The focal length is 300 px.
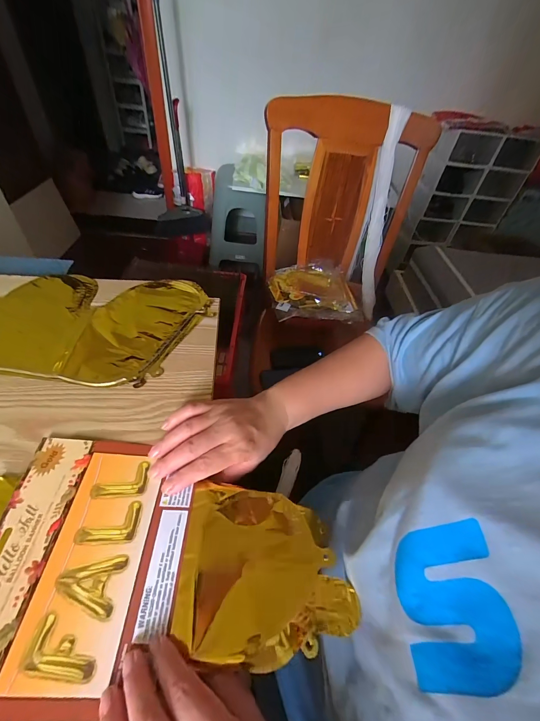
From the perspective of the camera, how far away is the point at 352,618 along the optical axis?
0.828 feet

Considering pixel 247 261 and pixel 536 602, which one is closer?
pixel 536 602

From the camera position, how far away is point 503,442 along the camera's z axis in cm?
20.0

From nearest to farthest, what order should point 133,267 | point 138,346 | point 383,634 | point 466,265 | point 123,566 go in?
1. point 383,634
2. point 123,566
3. point 138,346
4. point 133,267
5. point 466,265

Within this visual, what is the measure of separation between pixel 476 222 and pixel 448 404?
8.250 feet

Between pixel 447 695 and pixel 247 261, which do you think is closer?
pixel 447 695

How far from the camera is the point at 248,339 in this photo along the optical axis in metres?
1.040

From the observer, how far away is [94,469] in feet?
0.987

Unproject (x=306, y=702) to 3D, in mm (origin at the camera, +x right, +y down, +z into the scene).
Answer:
(32, 301, 267)

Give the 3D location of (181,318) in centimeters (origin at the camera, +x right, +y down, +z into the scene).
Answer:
(-13.2, -6.3, 45.6)

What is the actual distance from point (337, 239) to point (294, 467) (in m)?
0.842

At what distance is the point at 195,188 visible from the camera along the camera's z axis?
1887mm

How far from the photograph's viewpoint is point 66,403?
35.1 centimetres

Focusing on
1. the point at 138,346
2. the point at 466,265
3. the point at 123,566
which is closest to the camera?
the point at 123,566

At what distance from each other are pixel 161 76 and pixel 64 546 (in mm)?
1685

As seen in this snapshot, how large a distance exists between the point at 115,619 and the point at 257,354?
2.837 feet

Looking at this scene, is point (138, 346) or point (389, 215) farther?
point (389, 215)

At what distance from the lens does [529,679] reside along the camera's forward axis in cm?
14.2

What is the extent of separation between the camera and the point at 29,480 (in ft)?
0.951

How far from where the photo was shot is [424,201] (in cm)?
201.7

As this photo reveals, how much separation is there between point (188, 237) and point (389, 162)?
4.483 ft

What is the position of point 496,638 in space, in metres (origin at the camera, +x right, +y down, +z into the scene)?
(0.117, 0.143, 0.157)

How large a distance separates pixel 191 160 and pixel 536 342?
2419 millimetres
